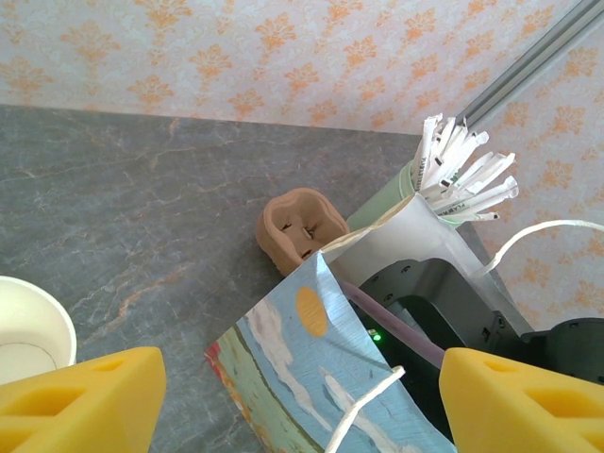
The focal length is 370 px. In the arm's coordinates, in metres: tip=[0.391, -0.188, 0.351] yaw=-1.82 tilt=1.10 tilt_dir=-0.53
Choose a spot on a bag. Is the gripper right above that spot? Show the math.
Bag: at (298, 359)
Spot straight below the gripper: (139, 438)
Error right in the image ≈ 0.069 m
Error up in the image ≈ 0.039 m
Image right, in the arm's axes = (cos(yaw), sin(yaw)) = (cos(-1.82), sin(-1.82)) = (-0.247, -0.969)
Image up, in the arm's axes = (-sin(yaw), cos(yaw)) = (0.969, -0.247)
Move = error right · image right + error up · image up = 0.069 · (-0.247, -0.969) + 0.039 · (0.969, -0.247) = (0.021, -0.076) m
New position = tip + move = (0.391, -0.188) + (0.021, -0.076) = (0.412, -0.264) m
Distance to move = √(0.021² + (-0.076)²) = 0.079 m
Lined up (within 0.02 m)? 0.079 ≥ 0.02, so no
